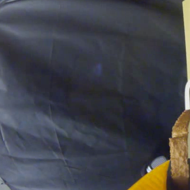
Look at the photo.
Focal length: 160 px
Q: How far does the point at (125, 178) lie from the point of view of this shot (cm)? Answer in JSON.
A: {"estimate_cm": 85.0}
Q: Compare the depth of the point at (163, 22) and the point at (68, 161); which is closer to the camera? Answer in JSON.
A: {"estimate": "point at (163, 22)"}
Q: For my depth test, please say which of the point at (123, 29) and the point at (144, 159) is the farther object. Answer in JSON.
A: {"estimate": "point at (144, 159)"}
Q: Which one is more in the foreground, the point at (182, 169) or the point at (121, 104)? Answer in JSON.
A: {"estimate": "point at (182, 169)"}
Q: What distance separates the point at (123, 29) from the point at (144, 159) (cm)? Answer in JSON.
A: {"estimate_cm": 82.4}
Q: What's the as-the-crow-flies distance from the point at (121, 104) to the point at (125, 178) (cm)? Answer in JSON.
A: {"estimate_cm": 53.9}
